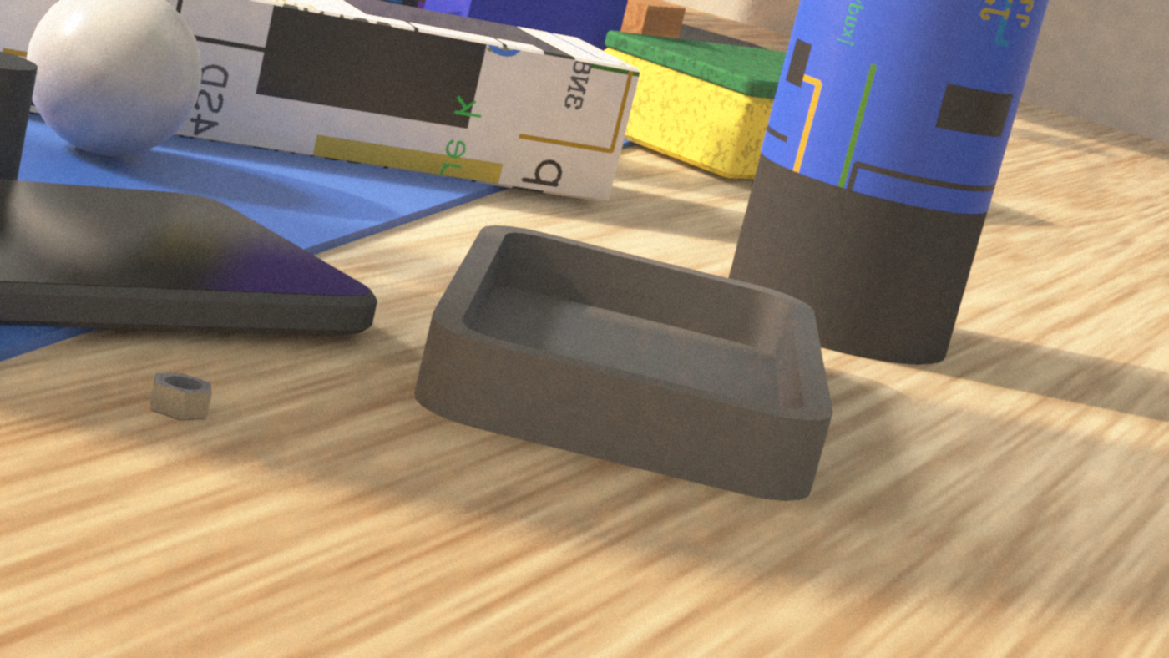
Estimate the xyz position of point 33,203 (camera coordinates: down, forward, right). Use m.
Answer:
(-0.026, 0.457, -0.113)

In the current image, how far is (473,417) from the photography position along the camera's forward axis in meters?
0.415

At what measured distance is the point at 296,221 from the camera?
1.759ft

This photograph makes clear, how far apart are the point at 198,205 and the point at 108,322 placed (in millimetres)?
84

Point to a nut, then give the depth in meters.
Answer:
(180,397), 0.377 meters

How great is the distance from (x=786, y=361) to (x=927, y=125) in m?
0.088

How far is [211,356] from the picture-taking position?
420 mm

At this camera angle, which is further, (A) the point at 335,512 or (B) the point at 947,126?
(B) the point at 947,126

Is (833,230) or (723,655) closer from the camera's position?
(723,655)

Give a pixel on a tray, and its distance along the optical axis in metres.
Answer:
(638, 337), 0.503 metres

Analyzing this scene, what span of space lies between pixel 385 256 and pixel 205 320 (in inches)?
4.51

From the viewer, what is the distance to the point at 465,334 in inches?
16.33

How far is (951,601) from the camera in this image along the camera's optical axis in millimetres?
384

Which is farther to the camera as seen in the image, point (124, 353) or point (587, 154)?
point (587, 154)

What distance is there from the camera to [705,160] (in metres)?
0.764

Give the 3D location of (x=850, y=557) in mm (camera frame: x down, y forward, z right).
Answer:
(41, 394, 47)

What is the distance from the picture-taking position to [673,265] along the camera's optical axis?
1.715 ft

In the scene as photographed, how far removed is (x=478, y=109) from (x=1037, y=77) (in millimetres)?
755

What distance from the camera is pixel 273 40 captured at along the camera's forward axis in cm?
60.3
